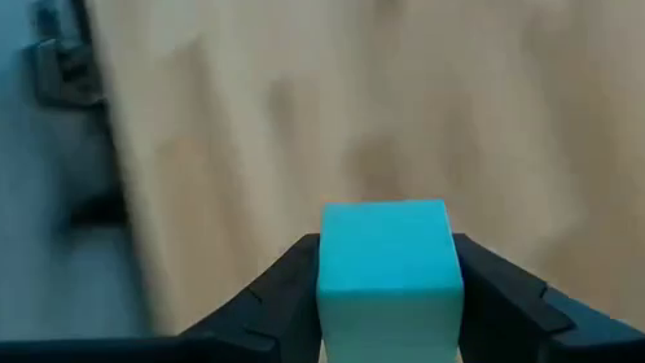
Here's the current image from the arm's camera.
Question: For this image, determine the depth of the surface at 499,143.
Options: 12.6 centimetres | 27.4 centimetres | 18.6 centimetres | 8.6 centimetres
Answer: 27.4 centimetres

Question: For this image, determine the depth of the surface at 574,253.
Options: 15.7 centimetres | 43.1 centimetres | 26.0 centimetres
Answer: 26.0 centimetres

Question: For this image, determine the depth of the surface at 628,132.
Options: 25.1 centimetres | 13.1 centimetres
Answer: 25.1 centimetres

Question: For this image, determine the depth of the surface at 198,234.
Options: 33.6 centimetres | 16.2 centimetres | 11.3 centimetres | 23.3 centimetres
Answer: 33.6 centimetres

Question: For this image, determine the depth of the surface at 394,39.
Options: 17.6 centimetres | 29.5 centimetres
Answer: 29.5 centimetres

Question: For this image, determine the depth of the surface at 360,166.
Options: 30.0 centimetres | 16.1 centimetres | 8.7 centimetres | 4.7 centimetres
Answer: 30.0 centimetres

